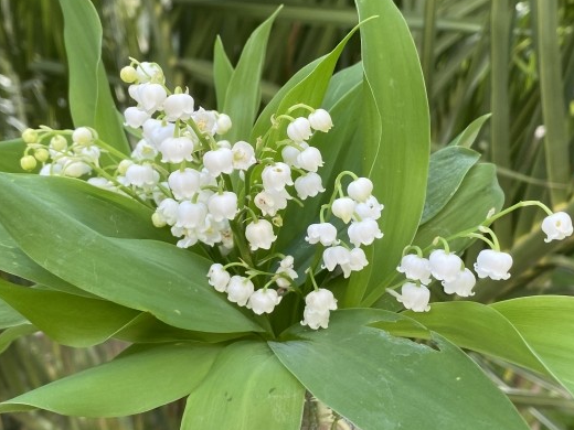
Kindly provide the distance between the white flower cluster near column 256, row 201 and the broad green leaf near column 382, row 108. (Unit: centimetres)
6.5 centimetres
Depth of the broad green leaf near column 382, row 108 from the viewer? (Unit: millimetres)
483 millimetres
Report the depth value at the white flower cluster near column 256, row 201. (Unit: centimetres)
48.6 centimetres
